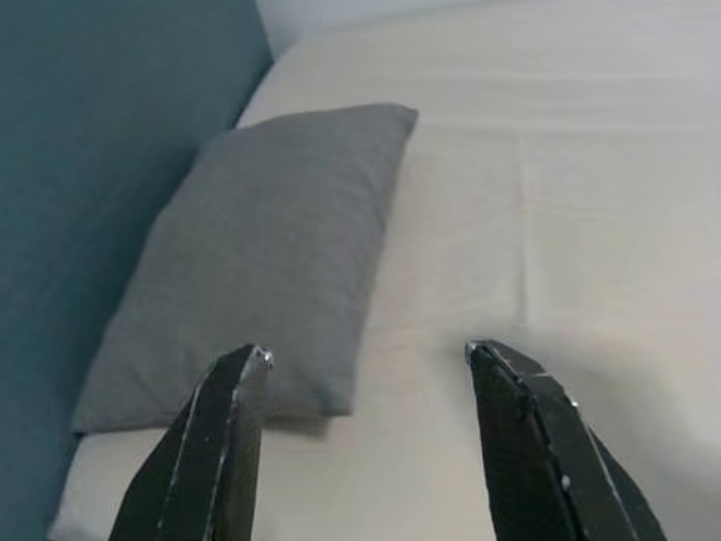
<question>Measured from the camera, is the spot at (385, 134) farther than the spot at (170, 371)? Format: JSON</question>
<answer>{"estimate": true}</answer>
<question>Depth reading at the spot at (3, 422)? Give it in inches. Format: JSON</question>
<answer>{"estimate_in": 18.4}</answer>
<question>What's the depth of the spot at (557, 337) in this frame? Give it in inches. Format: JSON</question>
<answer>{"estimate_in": 19.8}</answer>
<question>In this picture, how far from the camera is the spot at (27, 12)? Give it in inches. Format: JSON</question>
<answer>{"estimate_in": 19.6}</answer>
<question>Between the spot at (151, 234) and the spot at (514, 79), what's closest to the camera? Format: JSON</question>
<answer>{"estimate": "spot at (151, 234)"}</answer>
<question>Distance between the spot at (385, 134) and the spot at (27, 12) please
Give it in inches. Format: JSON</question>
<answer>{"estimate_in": 13.4}</answer>
